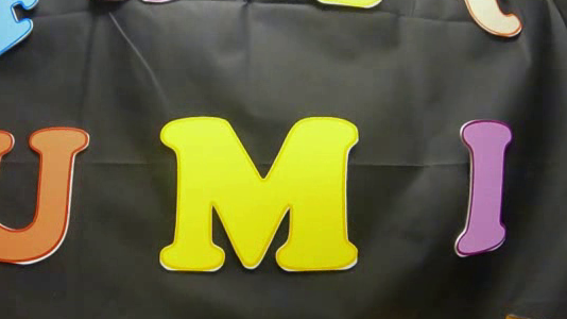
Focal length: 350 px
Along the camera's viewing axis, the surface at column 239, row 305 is 20.4 in out.
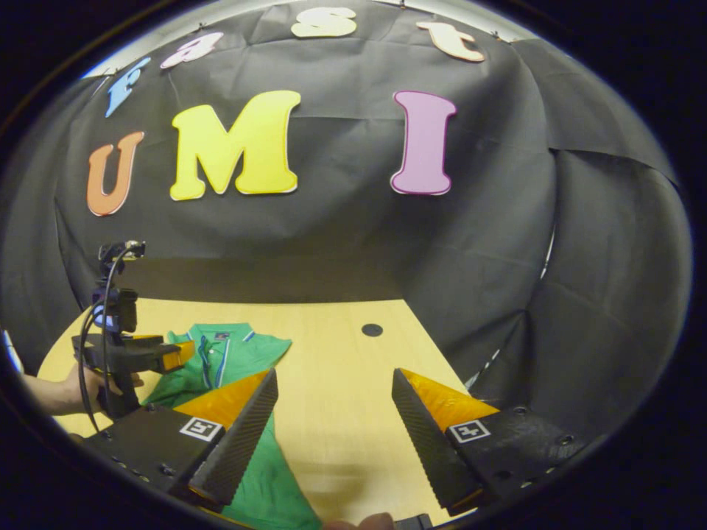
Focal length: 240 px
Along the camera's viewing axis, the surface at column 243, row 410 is 3.3 in out.
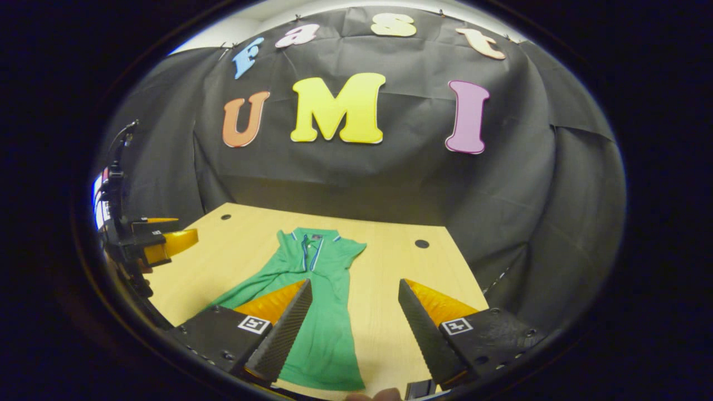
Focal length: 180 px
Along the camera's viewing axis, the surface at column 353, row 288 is 15.4 in out.
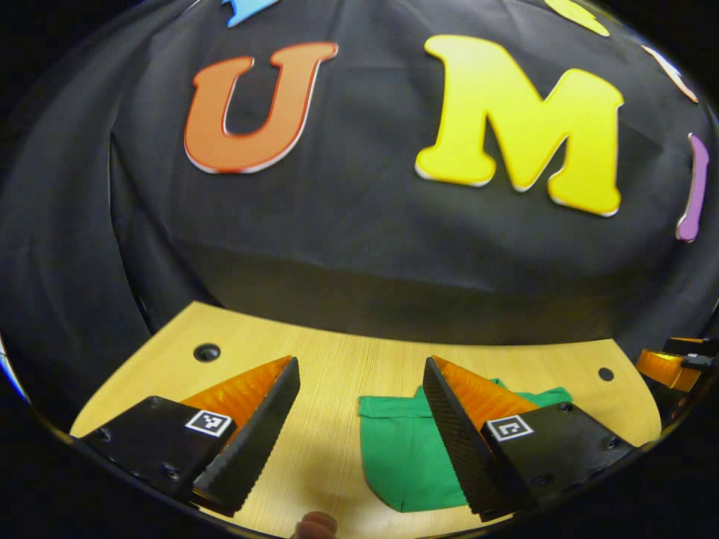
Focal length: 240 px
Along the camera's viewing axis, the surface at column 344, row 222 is 13.0 in out.
